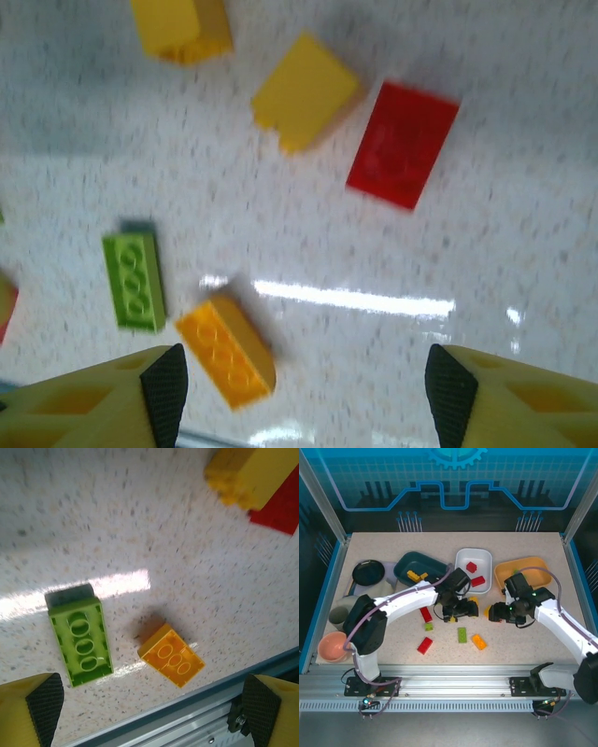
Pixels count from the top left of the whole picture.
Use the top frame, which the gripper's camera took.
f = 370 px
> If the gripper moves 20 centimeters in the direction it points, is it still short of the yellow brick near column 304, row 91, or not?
No
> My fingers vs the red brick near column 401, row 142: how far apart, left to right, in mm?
About 41 millimeters to the right, I think.
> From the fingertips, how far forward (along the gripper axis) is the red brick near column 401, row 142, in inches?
3.3 inches forward.
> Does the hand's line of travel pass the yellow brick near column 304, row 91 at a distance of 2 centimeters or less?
No
